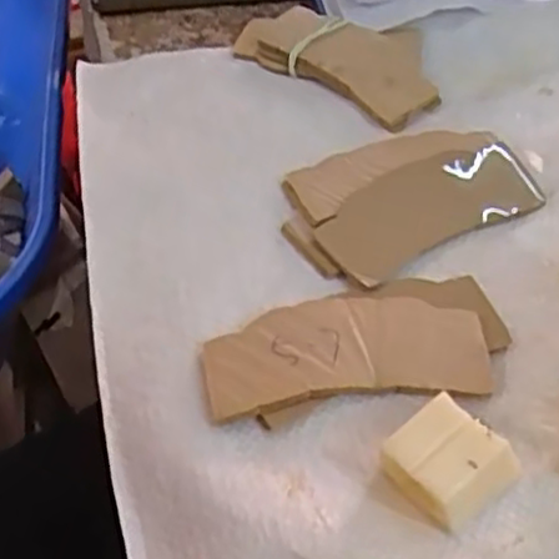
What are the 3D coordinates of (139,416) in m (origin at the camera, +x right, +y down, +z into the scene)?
(-0.055, 0.053, 0.324)

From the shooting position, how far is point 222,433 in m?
0.31

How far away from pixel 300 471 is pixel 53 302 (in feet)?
3.46

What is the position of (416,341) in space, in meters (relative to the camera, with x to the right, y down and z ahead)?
(0.055, 0.025, 0.330)

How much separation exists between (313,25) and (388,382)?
254mm

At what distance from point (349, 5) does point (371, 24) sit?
0.02 meters

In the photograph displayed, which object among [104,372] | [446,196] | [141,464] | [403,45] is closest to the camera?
[141,464]

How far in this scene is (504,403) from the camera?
0.32m

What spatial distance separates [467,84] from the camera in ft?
1.56

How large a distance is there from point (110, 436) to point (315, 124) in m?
0.21

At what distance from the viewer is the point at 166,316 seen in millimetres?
351

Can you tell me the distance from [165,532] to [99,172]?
194 mm

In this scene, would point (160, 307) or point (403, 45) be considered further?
point (403, 45)

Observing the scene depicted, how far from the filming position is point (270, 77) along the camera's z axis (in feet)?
1.59

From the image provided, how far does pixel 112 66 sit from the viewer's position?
49.1 cm

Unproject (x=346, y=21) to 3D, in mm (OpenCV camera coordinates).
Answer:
(40, -156, 487)

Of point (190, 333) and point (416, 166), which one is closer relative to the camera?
point (190, 333)

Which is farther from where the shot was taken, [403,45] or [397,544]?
[403,45]

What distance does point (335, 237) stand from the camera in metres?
0.38

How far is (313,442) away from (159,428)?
59mm

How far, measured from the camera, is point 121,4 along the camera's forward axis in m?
0.53

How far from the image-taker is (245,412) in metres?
0.31

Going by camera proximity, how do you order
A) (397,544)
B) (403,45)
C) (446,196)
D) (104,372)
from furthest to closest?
(403,45), (446,196), (104,372), (397,544)
